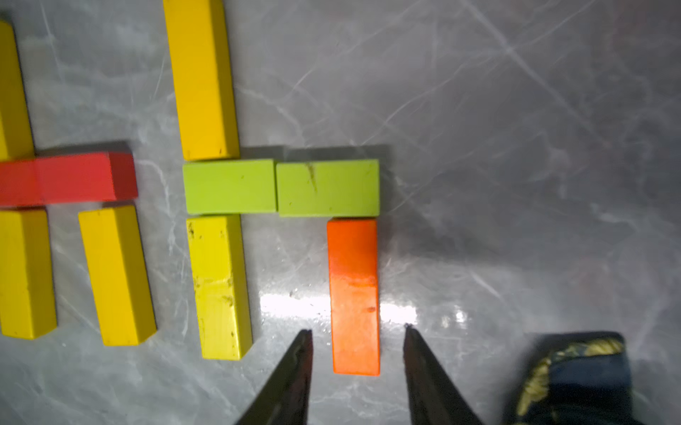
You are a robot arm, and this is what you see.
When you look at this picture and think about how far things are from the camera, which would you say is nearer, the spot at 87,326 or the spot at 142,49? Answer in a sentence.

The spot at 142,49 is closest.

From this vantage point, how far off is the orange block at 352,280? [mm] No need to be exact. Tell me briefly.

141 mm or so.

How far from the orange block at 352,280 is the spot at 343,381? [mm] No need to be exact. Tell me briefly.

Around 77 mm, point to point.

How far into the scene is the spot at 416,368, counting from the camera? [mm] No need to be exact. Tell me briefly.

73 mm.

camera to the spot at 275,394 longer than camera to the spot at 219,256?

no

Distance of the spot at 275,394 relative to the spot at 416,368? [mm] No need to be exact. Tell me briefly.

About 42 mm, straight-line.

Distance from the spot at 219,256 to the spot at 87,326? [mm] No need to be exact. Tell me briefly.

Approximately 144 mm.

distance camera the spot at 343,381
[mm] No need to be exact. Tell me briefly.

Roughly 165 mm from the viewpoint.

